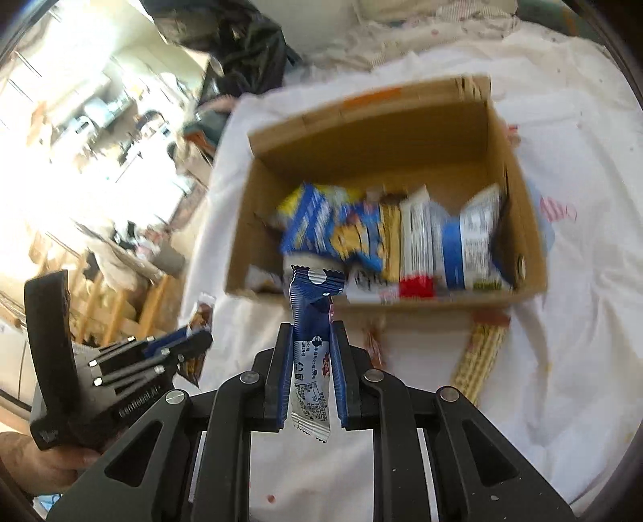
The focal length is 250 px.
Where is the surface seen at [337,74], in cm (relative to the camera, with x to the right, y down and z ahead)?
(9.1, -67.6, 66.9)

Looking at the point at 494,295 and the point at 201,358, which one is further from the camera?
the point at 201,358

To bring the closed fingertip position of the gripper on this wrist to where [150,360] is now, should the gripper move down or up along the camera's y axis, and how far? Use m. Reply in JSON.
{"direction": "down", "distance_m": 0.032}

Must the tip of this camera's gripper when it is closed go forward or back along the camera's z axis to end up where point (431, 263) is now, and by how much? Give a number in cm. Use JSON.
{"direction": "forward", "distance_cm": 6.8}

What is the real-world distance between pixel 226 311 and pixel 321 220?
0.757 ft

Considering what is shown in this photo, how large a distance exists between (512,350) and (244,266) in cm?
28.3

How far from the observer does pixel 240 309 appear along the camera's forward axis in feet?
1.162

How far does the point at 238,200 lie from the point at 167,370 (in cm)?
40.0

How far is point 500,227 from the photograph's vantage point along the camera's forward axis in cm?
17.5

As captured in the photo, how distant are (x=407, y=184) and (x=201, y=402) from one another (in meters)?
0.299

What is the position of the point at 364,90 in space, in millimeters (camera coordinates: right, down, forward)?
(147, -489, 547)

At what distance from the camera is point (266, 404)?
68 millimetres

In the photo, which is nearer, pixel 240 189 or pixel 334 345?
pixel 334 345

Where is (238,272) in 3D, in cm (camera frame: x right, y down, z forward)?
(-7.8, 0.5, 25.8)

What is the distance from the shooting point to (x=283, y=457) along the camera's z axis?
21.0 centimetres

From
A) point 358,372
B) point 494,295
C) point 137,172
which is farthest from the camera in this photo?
point 137,172

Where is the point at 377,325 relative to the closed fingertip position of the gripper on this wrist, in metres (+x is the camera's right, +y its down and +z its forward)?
(0.065, 0.022, 0.112)

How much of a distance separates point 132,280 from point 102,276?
535mm

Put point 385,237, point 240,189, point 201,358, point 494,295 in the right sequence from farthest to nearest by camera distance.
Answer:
point 240,189 > point 385,237 > point 201,358 > point 494,295

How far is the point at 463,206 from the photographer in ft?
0.768

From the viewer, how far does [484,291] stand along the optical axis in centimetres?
17.6

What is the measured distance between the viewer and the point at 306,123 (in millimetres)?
401

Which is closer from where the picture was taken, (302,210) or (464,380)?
(464,380)

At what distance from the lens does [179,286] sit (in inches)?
59.33

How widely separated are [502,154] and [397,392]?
8.66 inches

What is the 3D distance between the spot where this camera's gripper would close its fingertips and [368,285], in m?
0.127

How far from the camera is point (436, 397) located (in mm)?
63
